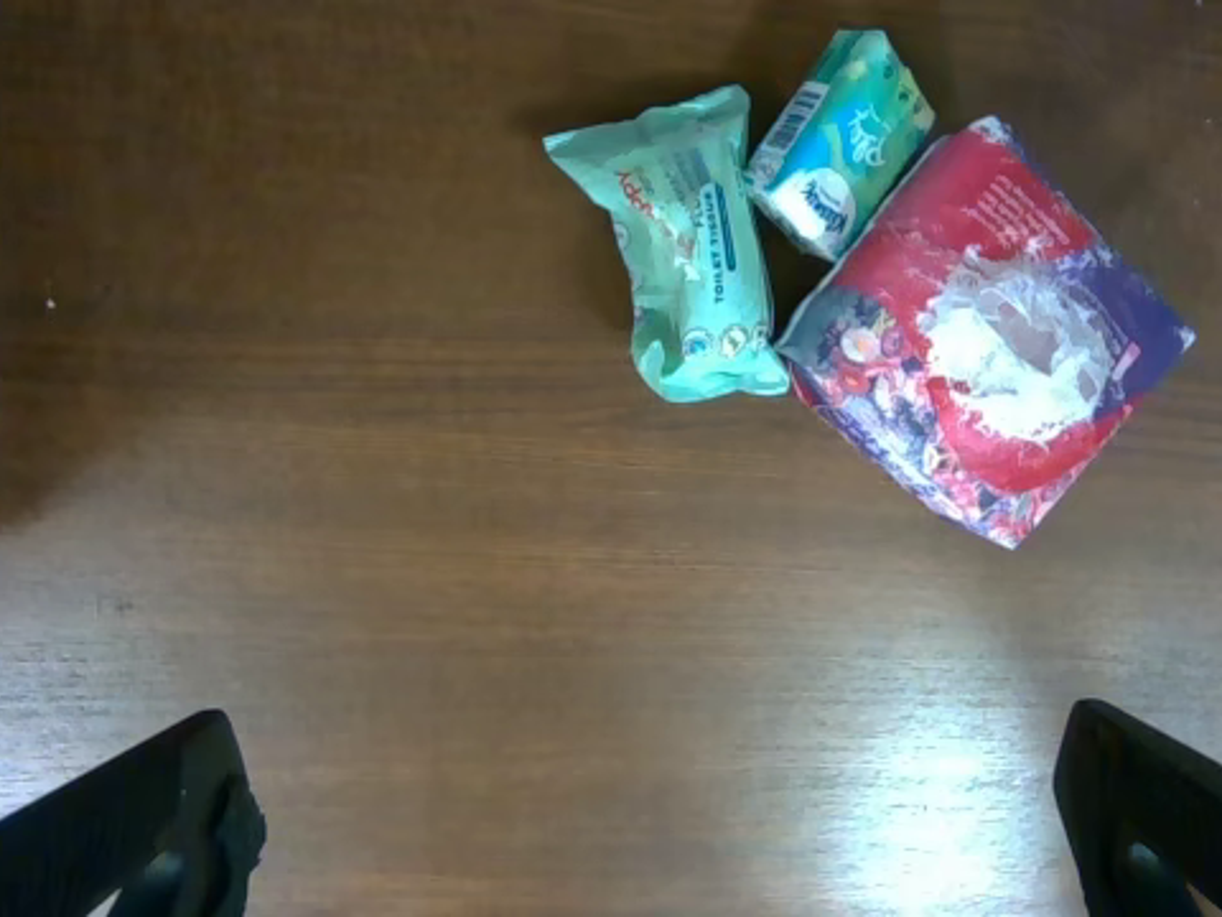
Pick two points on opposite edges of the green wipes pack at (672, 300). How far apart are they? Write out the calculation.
Real span ≈ 11.6 cm
Edges: (645, 112), (687, 402)
Span in the image = √((687 - 645)² + (402 - 112)²) = 293 px
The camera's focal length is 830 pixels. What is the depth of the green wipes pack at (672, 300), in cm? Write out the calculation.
Depth = focal length · real span / span in the image = 830 · 11.6 / 293 = 32.9 cm
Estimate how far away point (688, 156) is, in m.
0.315
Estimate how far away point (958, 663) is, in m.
0.412
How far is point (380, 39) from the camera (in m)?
0.328
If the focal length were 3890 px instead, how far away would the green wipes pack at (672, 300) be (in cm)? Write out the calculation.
Depth = focal length · real span / span in the image = 3890 · 11.6 / 293 = 154.0 cm
